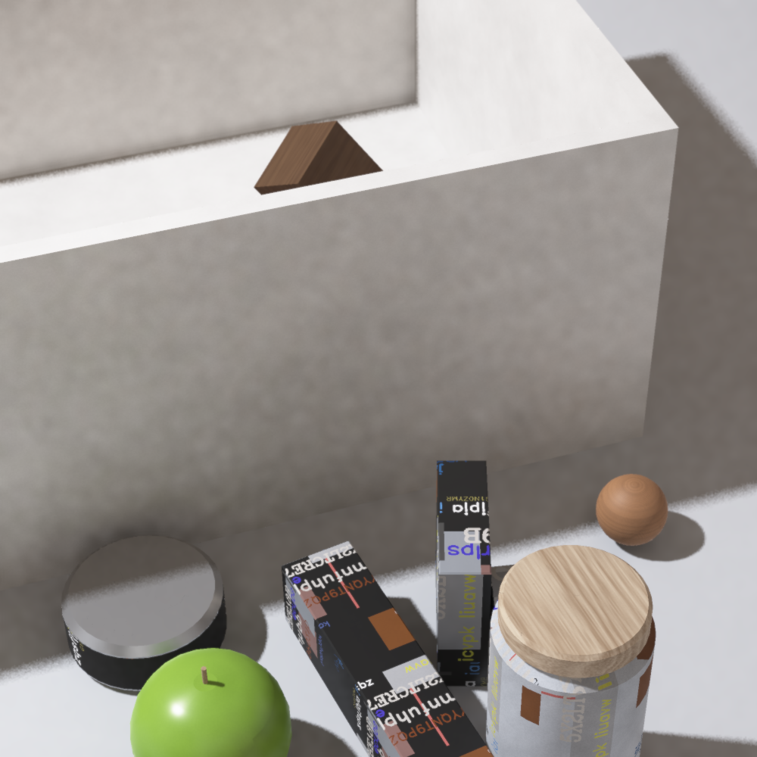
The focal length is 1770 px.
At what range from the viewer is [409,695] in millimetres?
865

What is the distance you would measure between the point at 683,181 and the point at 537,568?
53.0cm

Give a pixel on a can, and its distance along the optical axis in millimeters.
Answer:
(141, 608), 921 millimeters

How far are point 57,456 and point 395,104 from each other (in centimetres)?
50.5

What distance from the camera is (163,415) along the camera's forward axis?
934 mm

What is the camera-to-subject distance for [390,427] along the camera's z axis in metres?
0.992

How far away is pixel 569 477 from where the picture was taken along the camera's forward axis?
103.8cm

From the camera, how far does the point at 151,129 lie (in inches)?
50.36

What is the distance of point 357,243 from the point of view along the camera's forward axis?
0.900 m

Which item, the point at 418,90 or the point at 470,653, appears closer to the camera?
the point at 470,653

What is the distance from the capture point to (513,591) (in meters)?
0.790

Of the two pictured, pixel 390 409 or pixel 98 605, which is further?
pixel 390 409

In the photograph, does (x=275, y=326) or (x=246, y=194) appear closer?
(x=275, y=326)

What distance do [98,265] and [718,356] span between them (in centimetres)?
43.6

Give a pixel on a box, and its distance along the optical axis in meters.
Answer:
(462, 572), 0.866 meters

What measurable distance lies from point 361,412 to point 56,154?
1.333 feet

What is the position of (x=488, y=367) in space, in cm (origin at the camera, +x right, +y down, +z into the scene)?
(6.1, -0.6, 98.6)

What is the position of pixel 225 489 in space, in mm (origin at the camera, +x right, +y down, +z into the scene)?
(-85, 61, 983)

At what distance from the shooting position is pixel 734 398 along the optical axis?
1087 mm
